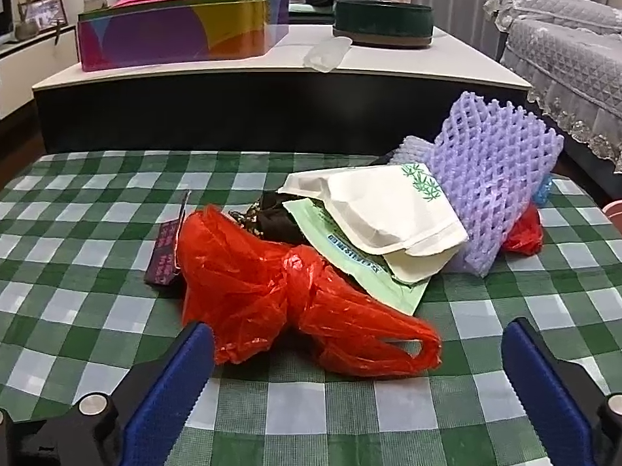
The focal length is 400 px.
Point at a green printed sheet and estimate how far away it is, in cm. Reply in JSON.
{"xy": [354, 255], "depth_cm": 24.4}
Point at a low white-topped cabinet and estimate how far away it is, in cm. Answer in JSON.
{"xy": [282, 68], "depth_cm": 37.8}
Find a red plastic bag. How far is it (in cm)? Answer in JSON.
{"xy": [288, 297], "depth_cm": 20.1}
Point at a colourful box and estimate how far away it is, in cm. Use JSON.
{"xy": [184, 33], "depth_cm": 38.2}
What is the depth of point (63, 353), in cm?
19.5
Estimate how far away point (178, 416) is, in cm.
8.1
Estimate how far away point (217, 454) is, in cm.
16.4
